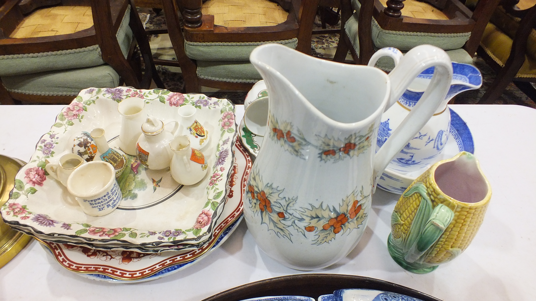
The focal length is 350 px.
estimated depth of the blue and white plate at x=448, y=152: 56 centimetres
